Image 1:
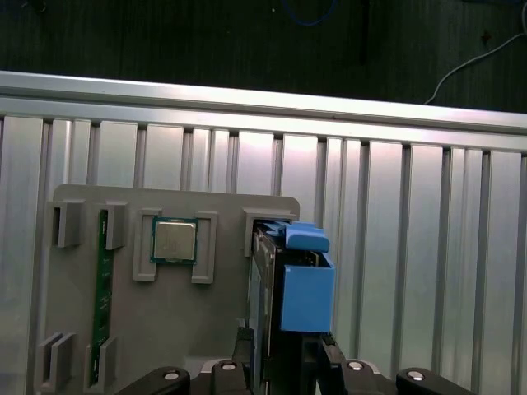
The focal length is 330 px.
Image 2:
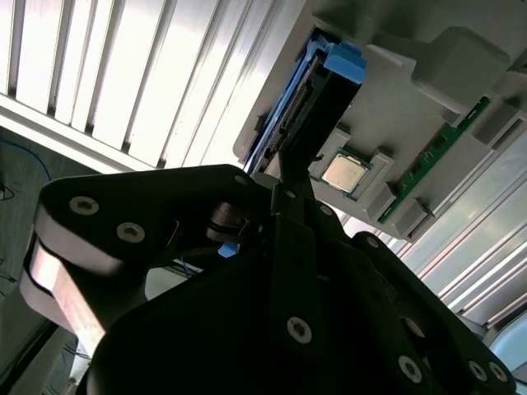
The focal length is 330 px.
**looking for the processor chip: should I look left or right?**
right

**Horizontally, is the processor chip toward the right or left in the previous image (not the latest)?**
left

